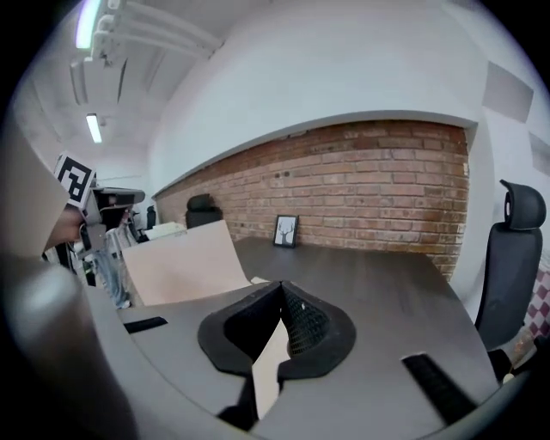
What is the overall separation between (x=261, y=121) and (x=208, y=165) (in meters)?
0.831

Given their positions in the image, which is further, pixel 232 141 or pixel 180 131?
pixel 180 131

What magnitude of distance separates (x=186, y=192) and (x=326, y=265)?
6.292 ft

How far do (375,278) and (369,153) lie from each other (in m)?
0.564

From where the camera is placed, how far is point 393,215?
52.5 cm

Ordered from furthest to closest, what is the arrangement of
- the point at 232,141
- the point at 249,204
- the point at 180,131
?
the point at 180,131
the point at 249,204
the point at 232,141

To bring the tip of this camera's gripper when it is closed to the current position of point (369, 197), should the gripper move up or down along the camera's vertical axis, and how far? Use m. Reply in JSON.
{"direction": "up", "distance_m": 0.164}

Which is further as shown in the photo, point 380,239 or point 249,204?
point 249,204

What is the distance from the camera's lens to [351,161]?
578mm

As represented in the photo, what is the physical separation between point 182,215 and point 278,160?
6.212 ft

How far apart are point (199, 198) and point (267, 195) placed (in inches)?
31.33

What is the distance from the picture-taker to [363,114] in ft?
1.339

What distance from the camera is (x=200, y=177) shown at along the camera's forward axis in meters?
1.285

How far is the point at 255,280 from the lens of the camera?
1.334 feet

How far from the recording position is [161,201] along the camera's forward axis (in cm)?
248.2

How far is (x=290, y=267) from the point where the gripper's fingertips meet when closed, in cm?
48.7

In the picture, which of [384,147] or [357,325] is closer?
[357,325]

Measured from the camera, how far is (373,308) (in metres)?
0.280

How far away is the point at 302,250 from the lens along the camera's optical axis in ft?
2.350

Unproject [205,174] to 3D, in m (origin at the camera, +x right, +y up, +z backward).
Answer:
(-0.807, 0.471, -1.216)

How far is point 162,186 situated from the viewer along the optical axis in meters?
1.801

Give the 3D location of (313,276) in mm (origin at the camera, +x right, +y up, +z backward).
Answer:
(124, -228, -485)

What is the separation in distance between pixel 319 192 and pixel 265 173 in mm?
387

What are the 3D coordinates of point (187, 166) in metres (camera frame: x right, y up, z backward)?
(-1.014, 0.571, -1.156)

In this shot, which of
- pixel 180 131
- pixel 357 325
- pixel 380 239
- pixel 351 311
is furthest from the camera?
pixel 180 131

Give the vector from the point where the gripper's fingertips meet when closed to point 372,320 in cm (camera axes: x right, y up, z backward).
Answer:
(24.4, -21.2, -13.9)

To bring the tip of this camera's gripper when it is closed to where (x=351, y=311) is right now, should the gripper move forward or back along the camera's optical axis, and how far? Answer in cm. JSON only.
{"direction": "forward", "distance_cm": 18.7}
